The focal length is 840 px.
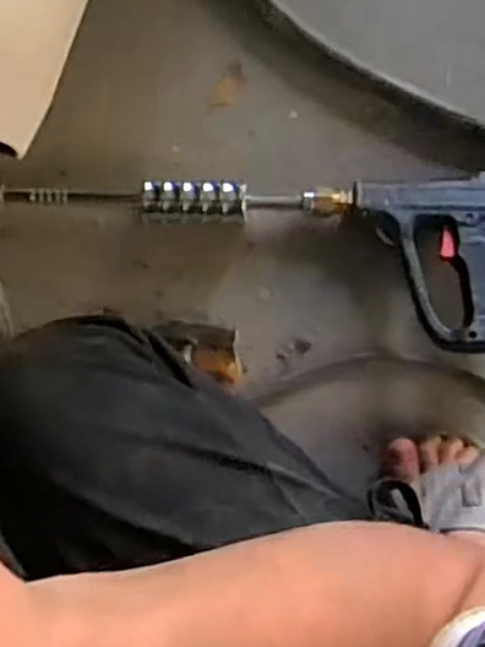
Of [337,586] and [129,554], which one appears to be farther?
[129,554]

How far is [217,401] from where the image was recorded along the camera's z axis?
585 millimetres

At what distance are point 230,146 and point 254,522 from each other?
41.4 cm

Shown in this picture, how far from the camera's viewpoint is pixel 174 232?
31.18 inches

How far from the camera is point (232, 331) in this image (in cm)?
78.1

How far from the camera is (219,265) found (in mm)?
788

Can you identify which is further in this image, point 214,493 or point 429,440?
point 429,440

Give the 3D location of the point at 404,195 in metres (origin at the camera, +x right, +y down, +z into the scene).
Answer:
(0.151, -0.119, 0.760)

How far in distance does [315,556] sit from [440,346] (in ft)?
1.336

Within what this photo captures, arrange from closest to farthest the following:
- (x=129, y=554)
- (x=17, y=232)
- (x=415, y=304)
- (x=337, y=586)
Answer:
(x=337, y=586) < (x=129, y=554) < (x=415, y=304) < (x=17, y=232)

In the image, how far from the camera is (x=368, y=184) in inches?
30.50

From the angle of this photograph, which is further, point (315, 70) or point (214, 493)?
point (315, 70)

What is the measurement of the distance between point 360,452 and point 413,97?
33.8 cm

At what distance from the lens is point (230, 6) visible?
788 mm

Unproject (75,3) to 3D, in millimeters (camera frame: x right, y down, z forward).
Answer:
(-113, -216, 549)

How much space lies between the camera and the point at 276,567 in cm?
34.2

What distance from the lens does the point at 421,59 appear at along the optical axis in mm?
768

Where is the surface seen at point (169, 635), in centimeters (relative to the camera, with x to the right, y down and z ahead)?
(-2.3, 10.1, 29.1)

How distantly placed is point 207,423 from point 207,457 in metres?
0.030

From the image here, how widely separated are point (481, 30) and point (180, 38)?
11.48 inches

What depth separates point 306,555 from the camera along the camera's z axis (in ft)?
1.150

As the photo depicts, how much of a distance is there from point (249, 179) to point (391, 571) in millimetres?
510

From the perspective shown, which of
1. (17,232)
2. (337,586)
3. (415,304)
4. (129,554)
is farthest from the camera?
(17,232)
